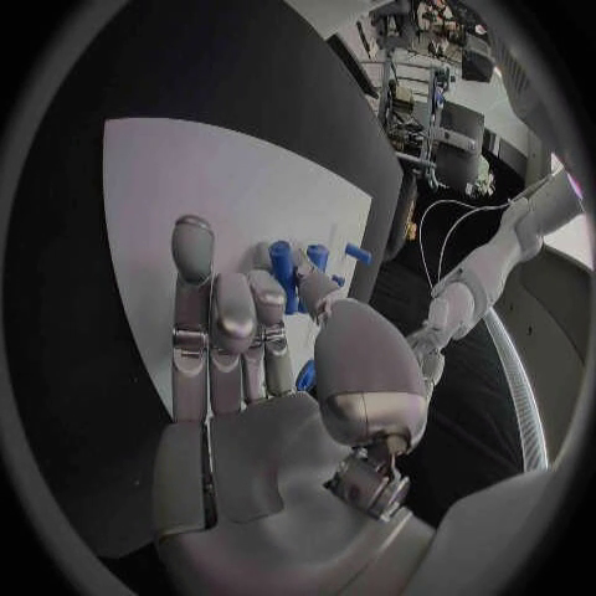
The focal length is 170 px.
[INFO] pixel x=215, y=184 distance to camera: 9.0 centimetres
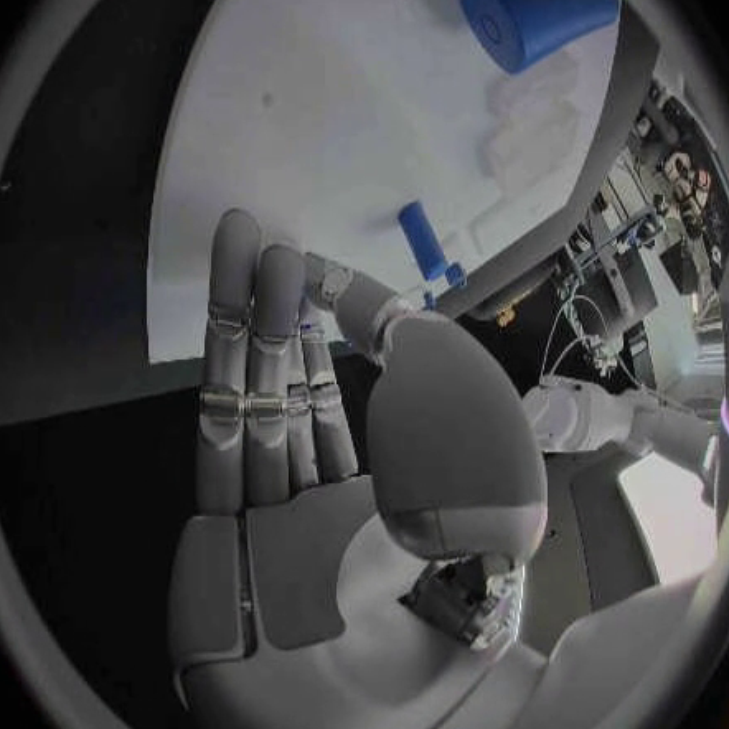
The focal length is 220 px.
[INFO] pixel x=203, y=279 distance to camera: 9.8 centimetres
